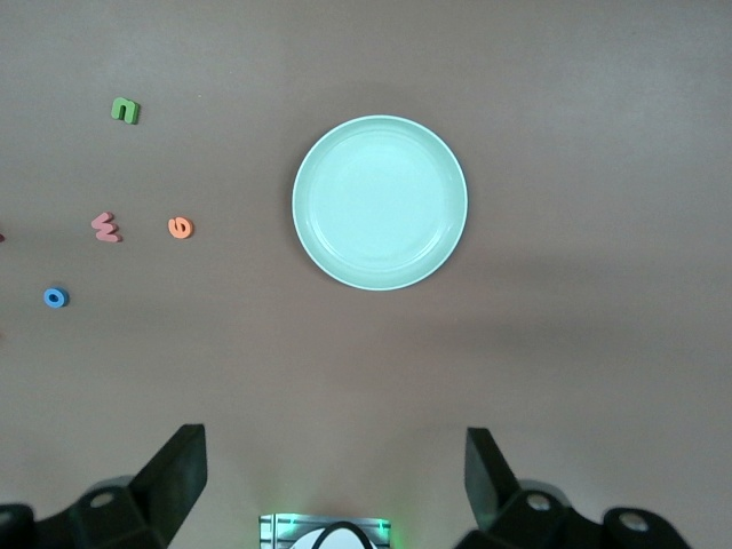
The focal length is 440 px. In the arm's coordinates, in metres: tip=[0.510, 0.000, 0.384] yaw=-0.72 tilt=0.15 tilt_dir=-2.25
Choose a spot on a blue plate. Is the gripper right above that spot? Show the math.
Blue plate: at (380, 193)
Where the gripper would land: (354, 242)
Error right in the image ≈ 0.031 m
Error up in the image ≈ 0.058 m
Image right, in the arm's axes = (cos(yaw), sin(yaw)) = (cos(-0.72), sin(-0.72)) = (0.752, -0.659)
Image up, in the arm's axes = (-sin(yaw), cos(yaw)) = (0.659, 0.752)
Move = error right × image right + error up × image up = 0.031 × (0.752, -0.659) + 0.058 × (0.659, 0.752) = (0.062, 0.023) m
Goal = tip + move = (0.510, 0.000) + (0.062, 0.023) = (0.572, 0.023) m
Distance to move = √(0.062² + 0.023²) = 0.066 m
Lined up (within 0.02 m)? 0.066 ≥ 0.02, so no
